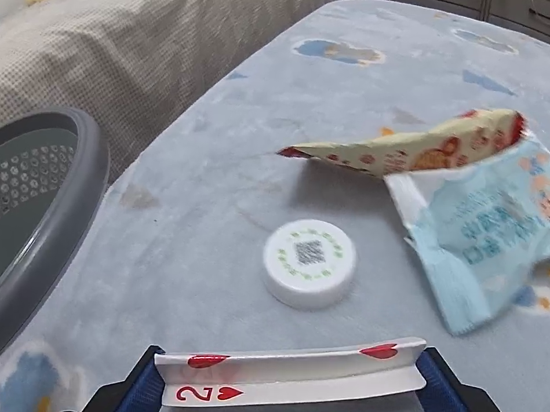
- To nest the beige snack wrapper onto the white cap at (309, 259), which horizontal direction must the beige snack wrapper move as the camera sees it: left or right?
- Left.
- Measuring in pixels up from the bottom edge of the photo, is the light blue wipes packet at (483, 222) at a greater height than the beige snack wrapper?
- No.
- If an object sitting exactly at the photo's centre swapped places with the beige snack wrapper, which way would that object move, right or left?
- Right.
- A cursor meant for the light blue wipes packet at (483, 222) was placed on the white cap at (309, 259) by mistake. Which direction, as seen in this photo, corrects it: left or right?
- Right.
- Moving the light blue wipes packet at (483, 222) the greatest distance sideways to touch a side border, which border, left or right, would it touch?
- Left.
